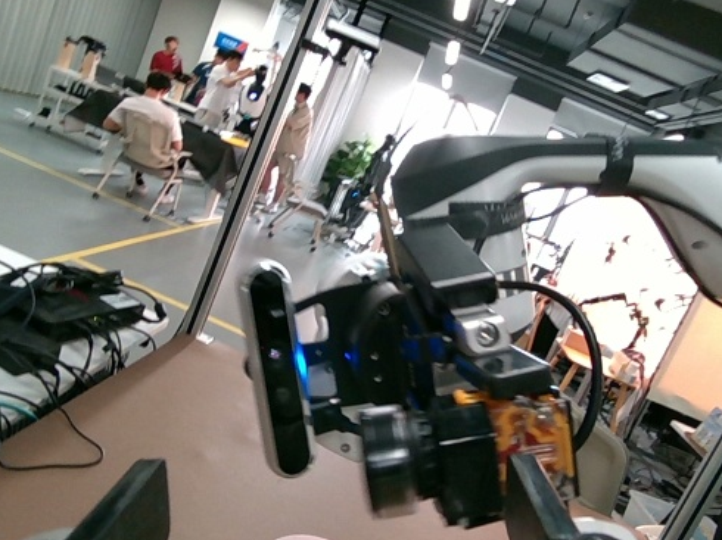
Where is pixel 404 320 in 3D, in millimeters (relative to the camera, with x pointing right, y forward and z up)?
(25, 328, -28)

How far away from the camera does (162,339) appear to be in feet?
4.18

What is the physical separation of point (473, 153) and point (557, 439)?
0.778 feet

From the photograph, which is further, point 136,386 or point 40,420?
point 136,386

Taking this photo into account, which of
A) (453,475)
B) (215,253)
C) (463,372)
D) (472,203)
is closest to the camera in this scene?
(453,475)

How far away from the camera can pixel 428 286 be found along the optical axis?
1.025ft

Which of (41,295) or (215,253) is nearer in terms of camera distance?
(41,295)

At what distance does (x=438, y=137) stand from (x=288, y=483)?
2.276 feet

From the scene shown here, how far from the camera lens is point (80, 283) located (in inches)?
45.92

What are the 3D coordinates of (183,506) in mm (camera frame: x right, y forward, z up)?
(-242, 795, -324)

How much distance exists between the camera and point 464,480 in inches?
9.39

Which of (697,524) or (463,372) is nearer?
(463,372)

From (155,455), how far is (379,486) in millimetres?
731

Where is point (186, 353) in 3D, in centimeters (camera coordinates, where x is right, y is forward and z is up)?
(-36.8, 122.2, -17.7)

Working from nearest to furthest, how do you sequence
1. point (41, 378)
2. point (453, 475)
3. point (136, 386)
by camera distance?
point (453, 475)
point (41, 378)
point (136, 386)

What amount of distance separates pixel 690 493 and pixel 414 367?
49.36 inches

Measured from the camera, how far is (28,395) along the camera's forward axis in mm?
887

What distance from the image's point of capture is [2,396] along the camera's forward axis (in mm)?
857

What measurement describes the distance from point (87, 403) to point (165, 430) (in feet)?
0.42

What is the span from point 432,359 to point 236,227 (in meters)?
0.98

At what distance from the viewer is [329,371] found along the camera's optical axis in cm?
34.8

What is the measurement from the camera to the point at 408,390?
0.32 meters

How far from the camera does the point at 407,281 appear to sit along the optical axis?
13.49 inches
